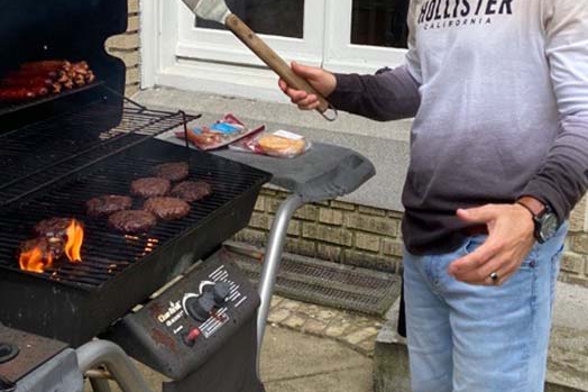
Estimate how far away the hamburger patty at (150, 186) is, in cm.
253.7
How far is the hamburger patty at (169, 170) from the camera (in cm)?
268.0
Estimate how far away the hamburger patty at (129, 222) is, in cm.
232.2
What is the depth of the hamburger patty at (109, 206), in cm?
244.5
